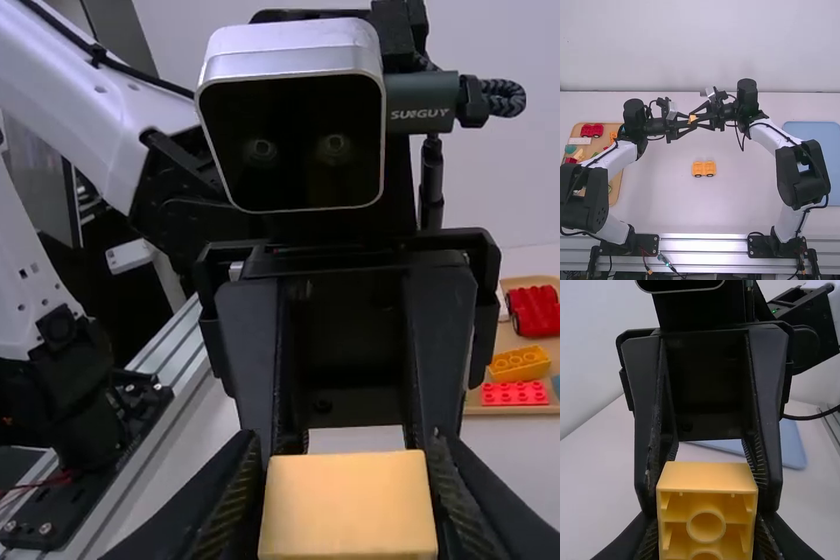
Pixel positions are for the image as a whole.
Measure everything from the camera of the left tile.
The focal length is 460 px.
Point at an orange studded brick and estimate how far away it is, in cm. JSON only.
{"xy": [519, 362], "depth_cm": 49.2}
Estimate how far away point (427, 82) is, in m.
0.10
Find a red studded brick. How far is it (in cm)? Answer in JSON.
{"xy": [515, 395], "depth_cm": 46.5}
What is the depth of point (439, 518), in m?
0.08
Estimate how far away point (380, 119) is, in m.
0.10
